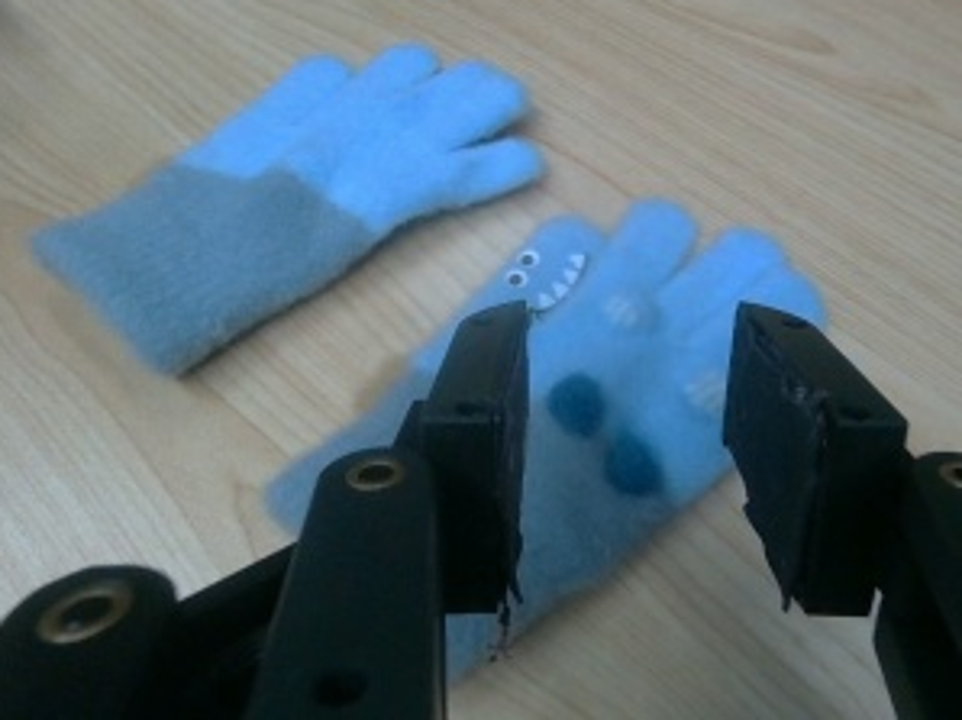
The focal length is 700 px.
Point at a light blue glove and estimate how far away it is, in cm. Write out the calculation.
Position in the image: (359, 150)
Endpoints: (88, 301), (502, 75)
Size in pixels = sqrt((502 - 88)**2 + (301 - 75)**2) = 472 px
True size ~ 12.5 cm
Distance from the camera = focal length * true size / size in pixels = 700 * 12.5 / 472 = 18.5 cm
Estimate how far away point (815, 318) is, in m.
0.183
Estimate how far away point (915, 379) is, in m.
0.175
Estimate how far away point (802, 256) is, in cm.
19.3
